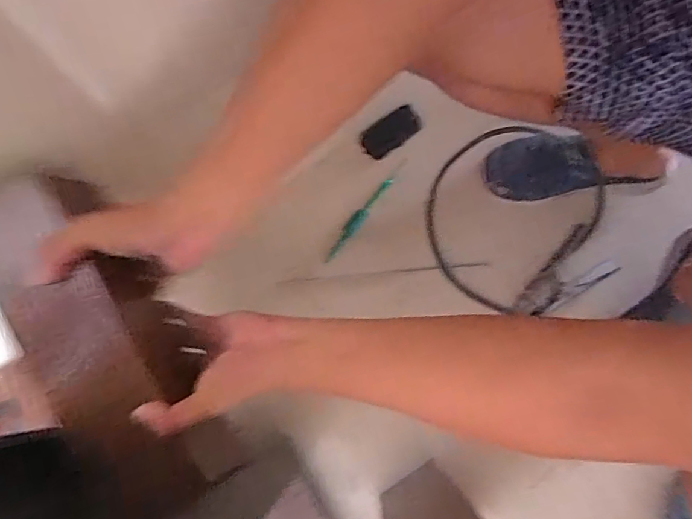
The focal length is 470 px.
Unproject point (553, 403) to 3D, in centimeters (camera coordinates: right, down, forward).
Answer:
(13.5, 9.3, 30.4)

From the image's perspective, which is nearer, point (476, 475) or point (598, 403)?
point (598, 403)

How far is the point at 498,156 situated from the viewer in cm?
73.3

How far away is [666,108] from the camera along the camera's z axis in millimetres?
434

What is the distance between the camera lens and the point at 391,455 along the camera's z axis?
0.670 meters

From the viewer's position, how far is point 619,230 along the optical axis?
0.705 meters

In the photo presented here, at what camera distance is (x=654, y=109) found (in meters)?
0.437

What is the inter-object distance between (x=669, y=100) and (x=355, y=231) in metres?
0.436

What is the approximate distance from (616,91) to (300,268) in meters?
0.469

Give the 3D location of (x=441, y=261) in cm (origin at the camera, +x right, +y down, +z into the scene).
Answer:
(14.9, 0.3, 73.1)

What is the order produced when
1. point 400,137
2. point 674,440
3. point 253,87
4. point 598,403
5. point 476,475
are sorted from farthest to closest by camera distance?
point 400,137 → point 476,475 → point 253,87 → point 598,403 → point 674,440

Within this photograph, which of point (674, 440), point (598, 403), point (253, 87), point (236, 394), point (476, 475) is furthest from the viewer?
point (476, 475)

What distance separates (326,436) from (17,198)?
0.484 meters

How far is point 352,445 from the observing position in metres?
0.676

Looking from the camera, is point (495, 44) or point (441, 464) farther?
point (441, 464)

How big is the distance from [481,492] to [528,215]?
0.403m

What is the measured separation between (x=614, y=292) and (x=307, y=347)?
513 mm

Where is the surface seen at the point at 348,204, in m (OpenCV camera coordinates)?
(0.003, -0.088, 0.750)

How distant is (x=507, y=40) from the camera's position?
40.2cm

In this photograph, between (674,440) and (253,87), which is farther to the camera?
(253,87)

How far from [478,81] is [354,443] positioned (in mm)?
505

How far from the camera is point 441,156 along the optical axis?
0.760 m

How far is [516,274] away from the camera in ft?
2.328
